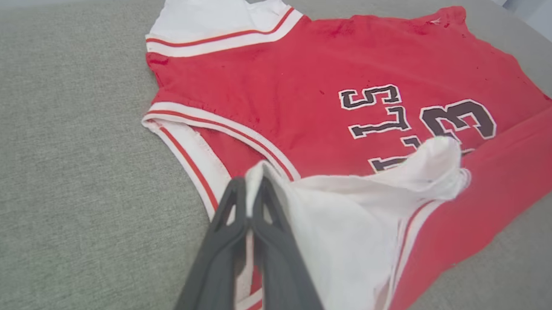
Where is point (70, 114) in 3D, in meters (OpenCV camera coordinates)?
(-0.143, -0.029, 0.198)

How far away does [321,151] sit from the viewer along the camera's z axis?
0.730 feet

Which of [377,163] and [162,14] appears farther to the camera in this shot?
[162,14]

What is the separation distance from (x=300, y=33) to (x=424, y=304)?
0.26m

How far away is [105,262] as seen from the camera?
0.15m

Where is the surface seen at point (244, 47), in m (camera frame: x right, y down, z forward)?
(-0.029, -0.097, 0.268)

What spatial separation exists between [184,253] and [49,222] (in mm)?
77

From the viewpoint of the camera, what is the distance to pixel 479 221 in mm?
225

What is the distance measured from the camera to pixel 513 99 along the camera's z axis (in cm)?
32.7

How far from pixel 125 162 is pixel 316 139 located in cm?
13.7

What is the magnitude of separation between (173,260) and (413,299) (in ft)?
0.49

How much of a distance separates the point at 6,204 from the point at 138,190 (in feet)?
0.24

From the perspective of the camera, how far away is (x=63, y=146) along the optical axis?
0.599 feet

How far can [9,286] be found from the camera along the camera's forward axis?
134 mm

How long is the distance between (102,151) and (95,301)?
92 mm

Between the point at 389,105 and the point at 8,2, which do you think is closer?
the point at 389,105

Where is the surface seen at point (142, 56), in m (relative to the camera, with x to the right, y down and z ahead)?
(-0.114, -0.084, 0.248)

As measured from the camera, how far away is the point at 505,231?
0.23m

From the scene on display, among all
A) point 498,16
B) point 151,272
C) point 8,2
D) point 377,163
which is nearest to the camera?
point 151,272

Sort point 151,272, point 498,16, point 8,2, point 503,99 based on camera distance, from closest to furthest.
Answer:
point 151,272, point 503,99, point 8,2, point 498,16

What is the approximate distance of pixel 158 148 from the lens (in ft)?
0.65

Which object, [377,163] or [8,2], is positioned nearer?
[377,163]

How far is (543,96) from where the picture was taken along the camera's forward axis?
0.35 meters
